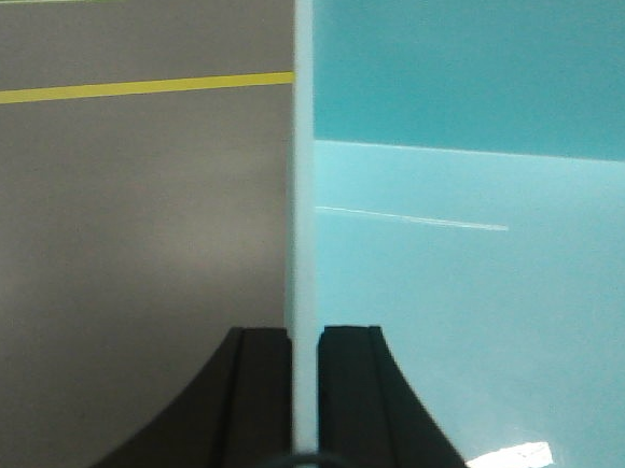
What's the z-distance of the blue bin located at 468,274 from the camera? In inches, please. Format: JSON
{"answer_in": 12.4}
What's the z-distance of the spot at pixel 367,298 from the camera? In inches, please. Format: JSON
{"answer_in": 11.5}
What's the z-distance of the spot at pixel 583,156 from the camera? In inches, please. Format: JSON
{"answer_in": 17.4}
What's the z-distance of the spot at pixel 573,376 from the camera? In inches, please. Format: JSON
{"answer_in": 9.8}
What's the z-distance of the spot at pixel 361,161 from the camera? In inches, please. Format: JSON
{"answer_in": 17.8}
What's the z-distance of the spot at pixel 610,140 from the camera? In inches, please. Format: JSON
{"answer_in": 15.2}
